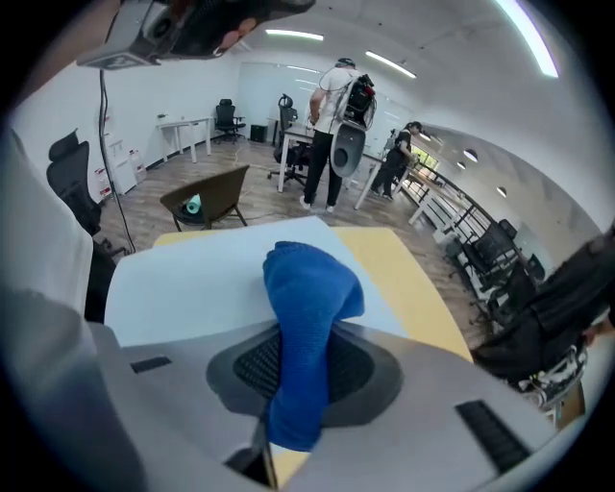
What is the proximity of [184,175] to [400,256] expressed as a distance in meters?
2.86

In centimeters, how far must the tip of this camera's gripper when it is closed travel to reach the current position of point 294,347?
2.8

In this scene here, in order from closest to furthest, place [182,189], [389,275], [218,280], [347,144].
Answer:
[218,280]
[389,275]
[182,189]
[347,144]

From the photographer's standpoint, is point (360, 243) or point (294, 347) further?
point (360, 243)

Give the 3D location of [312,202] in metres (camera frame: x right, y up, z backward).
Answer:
(0.035, 0.610, -1.913)

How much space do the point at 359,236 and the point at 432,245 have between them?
2.60m

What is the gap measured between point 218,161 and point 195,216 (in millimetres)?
2368

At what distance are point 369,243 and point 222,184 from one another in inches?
27.95

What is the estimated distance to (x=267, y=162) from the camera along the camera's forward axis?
2576 mm

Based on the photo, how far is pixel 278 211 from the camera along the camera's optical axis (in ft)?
5.25

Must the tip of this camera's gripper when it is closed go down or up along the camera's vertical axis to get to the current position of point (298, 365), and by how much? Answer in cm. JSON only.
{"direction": "down", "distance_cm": 2.4}

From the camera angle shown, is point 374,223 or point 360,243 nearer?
point 360,243

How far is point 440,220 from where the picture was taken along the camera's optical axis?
250.8 cm

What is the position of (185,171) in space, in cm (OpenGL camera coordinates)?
(-206.6, 126.0, -180.5)

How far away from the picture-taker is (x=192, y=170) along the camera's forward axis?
185.7 cm

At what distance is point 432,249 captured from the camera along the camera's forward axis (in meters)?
1.96

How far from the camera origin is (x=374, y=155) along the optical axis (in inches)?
63.04

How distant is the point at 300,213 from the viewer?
1669 mm

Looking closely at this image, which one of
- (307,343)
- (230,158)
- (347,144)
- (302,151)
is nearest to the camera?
(307,343)

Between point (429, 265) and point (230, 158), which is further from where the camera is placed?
point (230, 158)

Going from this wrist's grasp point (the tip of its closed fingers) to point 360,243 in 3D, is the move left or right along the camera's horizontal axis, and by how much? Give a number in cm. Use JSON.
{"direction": "right", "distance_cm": 13.3}

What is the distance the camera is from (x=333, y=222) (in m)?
1.70

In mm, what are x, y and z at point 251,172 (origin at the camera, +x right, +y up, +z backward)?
(-976, 1239, -2148)

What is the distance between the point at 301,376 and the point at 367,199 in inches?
110.35

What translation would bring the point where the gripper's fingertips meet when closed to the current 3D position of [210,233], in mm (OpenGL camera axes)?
(-194, 80, -153)

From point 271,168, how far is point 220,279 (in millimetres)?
2779

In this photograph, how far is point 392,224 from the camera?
2.09 m
